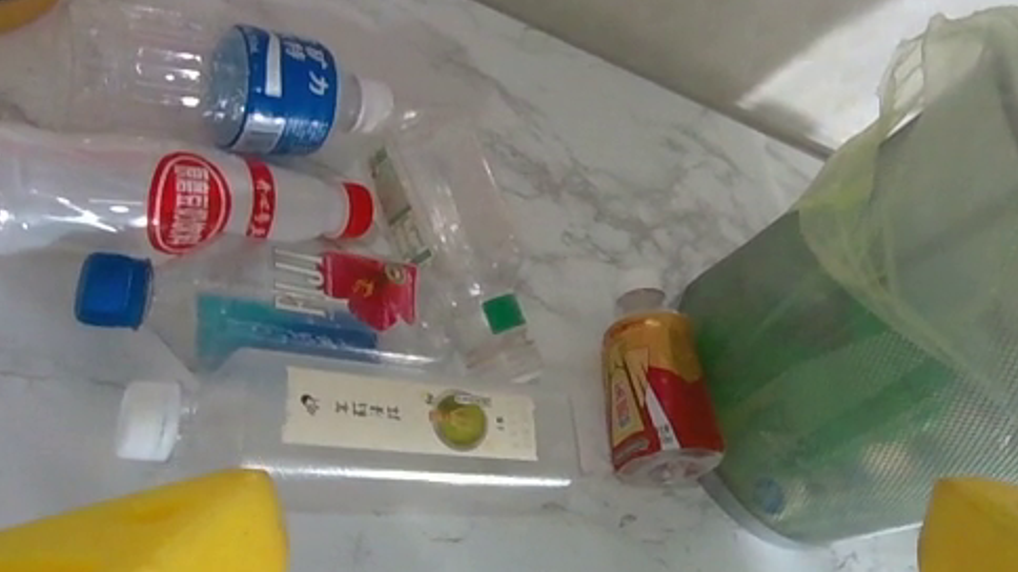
<question>If this camera image were flipped horizontally twice, which side of the red-label bottle near column 179, row 200 would the small red-and-gold bottle near column 661, row 392 be on: right or left?
A. left B. right</question>
<answer>B.</answer>
<question>If we want the red-label bottle near column 179, row 200 and the small red-and-gold bottle near column 661, row 392 less likely to touch, which way should the red-label bottle near column 179, row 200 be nudged sideways in the picture, left or right?
A. left B. right</question>
<answer>A.</answer>
<question>Turning the picture 90 degrees clockwise into portrait, which half would hold the blue-label bottle near column 272, row 83, the bottom or top?
A. bottom B. top</question>
<answer>B.</answer>
<question>If I pad the canvas so the blue-label bottle near column 272, row 83 ends up centred, which side needs no padding, left or right?
A. left B. right</question>
<answer>B.</answer>
